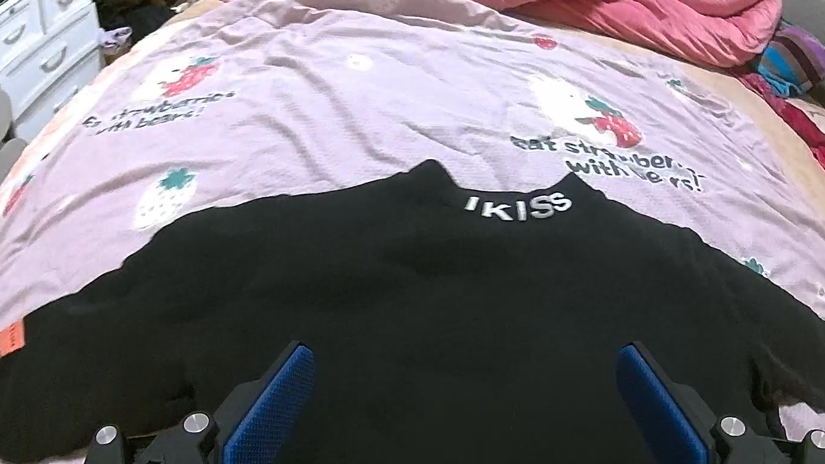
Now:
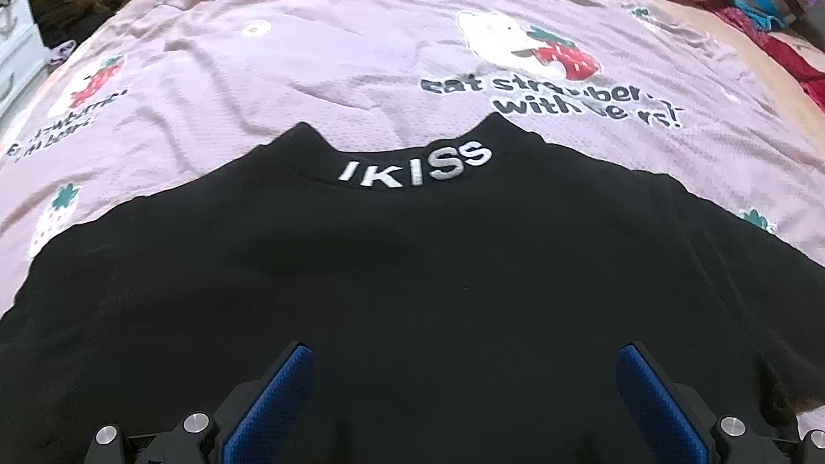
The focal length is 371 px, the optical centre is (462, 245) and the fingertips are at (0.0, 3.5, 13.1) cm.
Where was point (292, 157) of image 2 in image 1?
[427, 186]
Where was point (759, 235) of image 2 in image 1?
[756, 278]
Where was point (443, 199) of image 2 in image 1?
[538, 232]
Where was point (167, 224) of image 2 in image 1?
[324, 222]
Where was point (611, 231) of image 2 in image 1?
[650, 265]
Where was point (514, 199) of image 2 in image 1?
[587, 237]
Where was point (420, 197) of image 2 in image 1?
[522, 229]
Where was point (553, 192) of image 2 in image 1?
[613, 235]
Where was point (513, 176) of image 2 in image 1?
[585, 221]
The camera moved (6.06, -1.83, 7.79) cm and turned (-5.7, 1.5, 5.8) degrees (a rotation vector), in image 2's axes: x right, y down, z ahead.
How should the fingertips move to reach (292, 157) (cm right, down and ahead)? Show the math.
In image 1: (427, 186)
Lens distortion: too large to triangulate
Depth ≈ 19.8 cm
Right of the camera ≈ -10.1 cm
Down from the camera ≈ -5.2 cm
From the fingertips = (right, down, depth) − fingertips = (-10.1, -5.2, 19.8) − (0.0, 3.5, 13.1) = (-10.1, -8.7, 6.7) cm
Between the fingers? no
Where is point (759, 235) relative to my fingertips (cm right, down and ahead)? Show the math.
In image 1: (756, 278)
Lens distortion: too large to triangulate
Depth ≈ 22.1 cm
Right of the camera ≈ 23.2 cm
Down from the camera ≈ -0.8 cm
From the fingertips = (right, down, depth) − fingertips = (23.2, -0.8, 22.1) − (0.0, 3.5, 13.1) = (23.2, -4.3, 9.0) cm
Between the fingers? no
